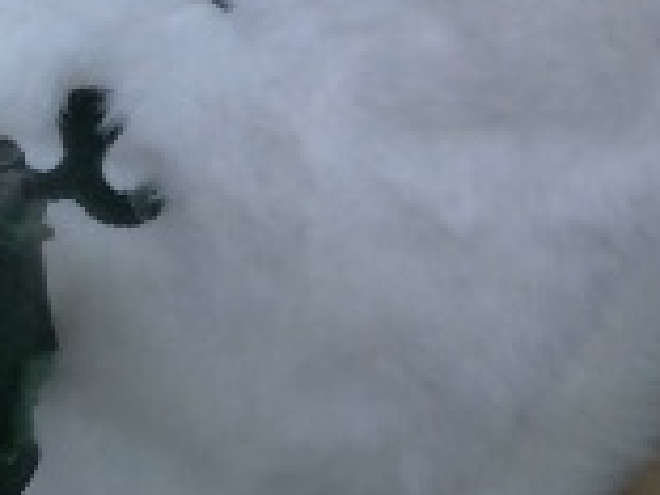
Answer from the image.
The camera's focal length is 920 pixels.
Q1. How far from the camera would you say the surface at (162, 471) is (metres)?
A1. approximately 0.099 m

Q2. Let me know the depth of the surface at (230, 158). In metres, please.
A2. approximately 0.103 m

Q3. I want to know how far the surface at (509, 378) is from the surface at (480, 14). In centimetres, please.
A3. approximately 3.8 cm

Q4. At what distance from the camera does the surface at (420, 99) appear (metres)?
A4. approximately 0.097 m

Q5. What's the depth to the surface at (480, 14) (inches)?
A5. approximately 3.7 in

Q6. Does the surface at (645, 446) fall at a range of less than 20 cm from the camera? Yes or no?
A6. yes

